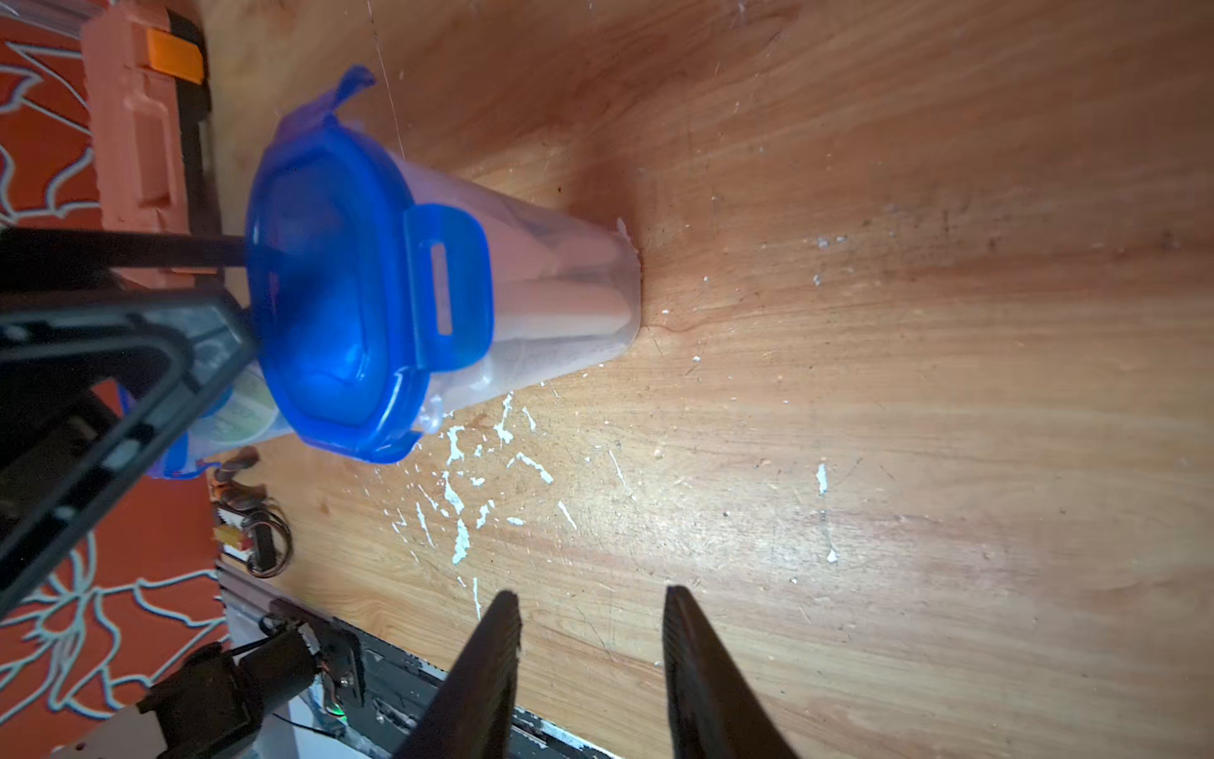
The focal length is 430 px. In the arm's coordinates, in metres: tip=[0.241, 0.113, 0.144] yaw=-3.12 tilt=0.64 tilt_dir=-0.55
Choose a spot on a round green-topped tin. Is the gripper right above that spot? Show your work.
Round green-topped tin: pixel (246, 410)
Spot straight below the gripper: (741, 450)
Offset right in the image ≈ -0.242 m
Offset up in the image ≈ 0.010 m
Image right, in the arm's axes = (cos(yaw), sin(yaw)) = (cos(-3.12), sin(-3.12)) = (-1.000, -0.022)
Image up, in the arm's axes = (-sin(yaw), cos(yaw)) = (0.022, -1.000)
Move = offset right * image right + offset up * image up = -0.242 * (-1.000, -0.022) + 0.010 * (0.022, -1.000) = (0.242, -0.005) m
Goal = tip + move = (0.241, 0.113) + (0.242, -0.005) = (0.483, 0.108) m
Distance to move = sqrt(0.242^2 + (-0.005)^2) = 0.242 m
Lined up (within 0.02 m)? 0.242 >= 0.02, so no
